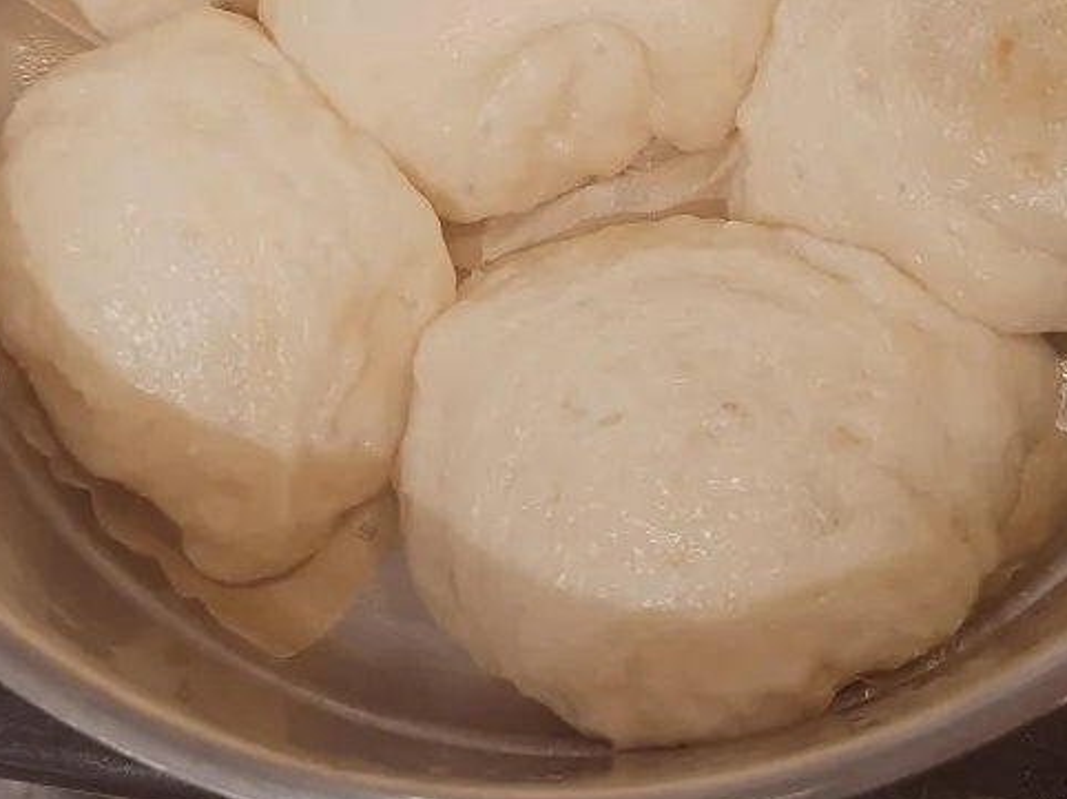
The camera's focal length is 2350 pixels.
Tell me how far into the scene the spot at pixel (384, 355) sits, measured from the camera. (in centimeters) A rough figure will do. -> Depth: 38 centimeters.
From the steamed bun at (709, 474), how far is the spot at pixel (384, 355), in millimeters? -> The distance is about 62 millimeters.
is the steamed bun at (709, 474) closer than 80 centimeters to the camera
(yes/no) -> yes
